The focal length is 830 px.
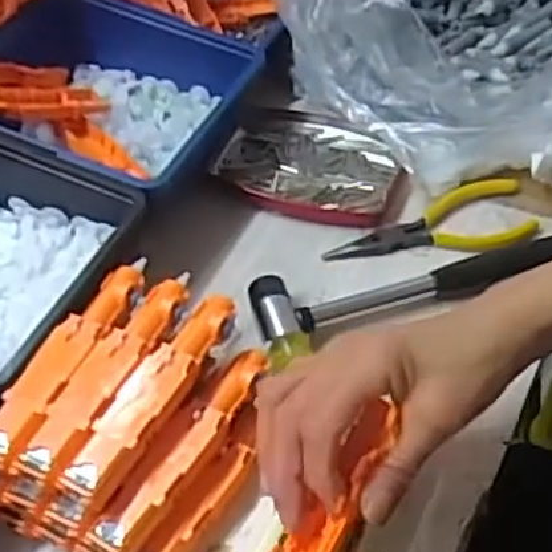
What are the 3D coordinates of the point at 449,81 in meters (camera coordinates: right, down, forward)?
(0.106, -0.118, 0.507)

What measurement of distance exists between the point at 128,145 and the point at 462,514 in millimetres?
321

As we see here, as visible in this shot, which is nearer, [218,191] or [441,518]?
[441,518]

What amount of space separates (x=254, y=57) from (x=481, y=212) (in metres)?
0.182

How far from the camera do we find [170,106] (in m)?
0.581

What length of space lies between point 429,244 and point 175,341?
0.581ft

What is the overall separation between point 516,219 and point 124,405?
26.8 centimetres

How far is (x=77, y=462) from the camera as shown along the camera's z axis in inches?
14.38

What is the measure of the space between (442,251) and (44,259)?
231mm

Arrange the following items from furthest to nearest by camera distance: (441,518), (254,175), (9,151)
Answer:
(254,175) → (9,151) → (441,518)

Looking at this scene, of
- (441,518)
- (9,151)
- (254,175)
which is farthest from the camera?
(254,175)

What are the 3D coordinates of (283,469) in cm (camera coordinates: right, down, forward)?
(0.3, 8.0, 33.8)

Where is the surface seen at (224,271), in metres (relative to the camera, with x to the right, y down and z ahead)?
(-0.030, -0.002, 0.492)

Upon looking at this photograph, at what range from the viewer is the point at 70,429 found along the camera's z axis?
1.236ft

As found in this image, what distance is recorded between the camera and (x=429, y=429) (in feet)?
1.086

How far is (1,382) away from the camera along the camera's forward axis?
1.280 feet

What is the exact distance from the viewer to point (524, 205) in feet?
1.682

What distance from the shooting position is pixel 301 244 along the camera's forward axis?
510 millimetres

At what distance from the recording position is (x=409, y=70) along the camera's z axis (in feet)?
1.737

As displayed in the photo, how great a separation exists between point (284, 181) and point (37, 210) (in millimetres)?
156

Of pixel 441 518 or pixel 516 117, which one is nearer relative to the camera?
pixel 441 518

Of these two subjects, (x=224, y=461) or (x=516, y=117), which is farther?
(x=516, y=117)

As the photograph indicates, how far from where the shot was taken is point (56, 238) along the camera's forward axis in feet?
1.610
